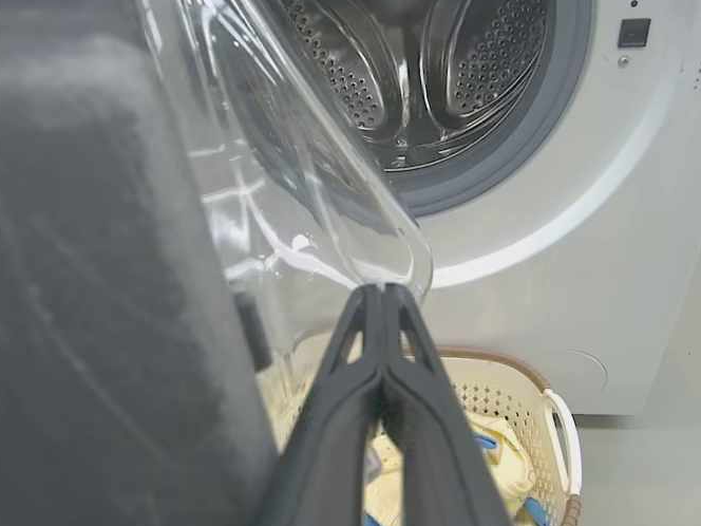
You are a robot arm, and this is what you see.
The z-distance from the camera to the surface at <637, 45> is 37.0 centimeters.
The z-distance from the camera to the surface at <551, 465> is 46.9 centimeters.
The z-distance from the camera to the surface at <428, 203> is 48.3 centimeters.
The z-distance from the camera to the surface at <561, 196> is 45.7 centimeters.
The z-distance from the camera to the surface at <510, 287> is 50.7 centimeters.
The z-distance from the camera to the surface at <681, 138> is 39.3 centimeters.
